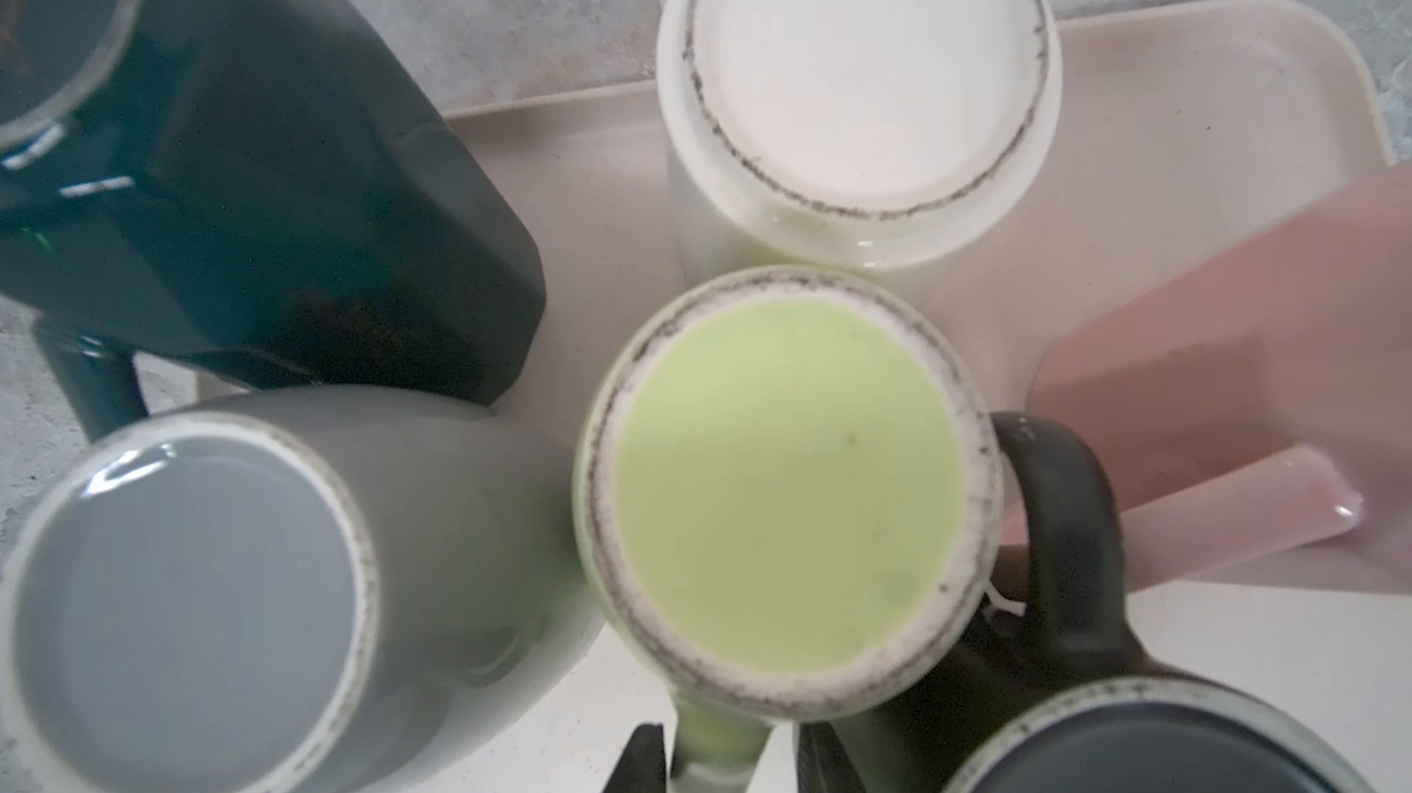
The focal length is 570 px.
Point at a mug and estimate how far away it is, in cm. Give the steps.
Pixel: (294, 599)
Edges: (168, 414), (407, 784)
Apparent size = sqrt((407 - 168)^2 + (784 - 414)^2) = 440 px
Real size ≈ 6.6 cm
Distance from the camera = focal length * real size / apparent size = 570 * 6.6 / 440 = 8.6 cm
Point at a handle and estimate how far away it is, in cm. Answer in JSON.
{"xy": [95, 372], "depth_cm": 10.3}
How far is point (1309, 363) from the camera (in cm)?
10.4
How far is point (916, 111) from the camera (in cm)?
9.6
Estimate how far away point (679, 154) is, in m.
0.115
